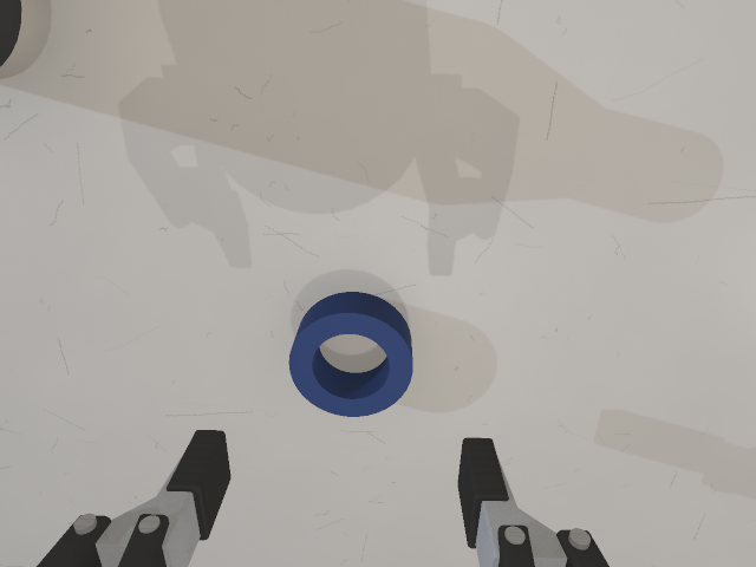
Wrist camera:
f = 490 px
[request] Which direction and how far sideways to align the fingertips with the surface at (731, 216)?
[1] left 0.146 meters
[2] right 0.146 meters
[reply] 2
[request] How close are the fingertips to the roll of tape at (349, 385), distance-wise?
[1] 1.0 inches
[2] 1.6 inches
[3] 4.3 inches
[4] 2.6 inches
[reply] 4
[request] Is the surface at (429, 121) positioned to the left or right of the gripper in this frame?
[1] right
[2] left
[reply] 1
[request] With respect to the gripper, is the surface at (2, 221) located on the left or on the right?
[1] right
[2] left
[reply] 2
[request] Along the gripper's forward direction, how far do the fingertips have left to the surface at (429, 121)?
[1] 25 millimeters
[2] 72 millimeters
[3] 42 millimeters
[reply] 2
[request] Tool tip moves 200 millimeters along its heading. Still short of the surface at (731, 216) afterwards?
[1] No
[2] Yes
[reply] 1
